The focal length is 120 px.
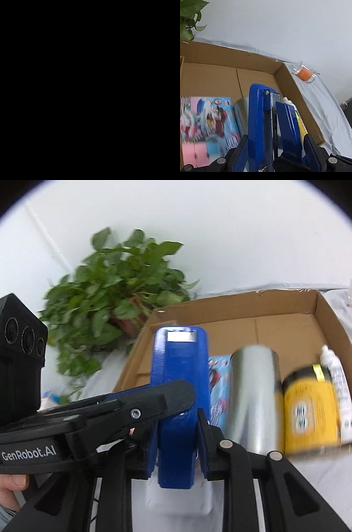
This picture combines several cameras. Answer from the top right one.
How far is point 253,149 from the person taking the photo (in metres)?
0.113

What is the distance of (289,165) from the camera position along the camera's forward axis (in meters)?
0.093

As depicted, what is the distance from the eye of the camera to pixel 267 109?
0.139 metres

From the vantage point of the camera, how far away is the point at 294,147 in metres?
0.103

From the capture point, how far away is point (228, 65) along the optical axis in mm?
416

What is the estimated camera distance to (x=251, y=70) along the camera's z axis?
47.1cm

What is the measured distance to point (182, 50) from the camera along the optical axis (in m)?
0.300
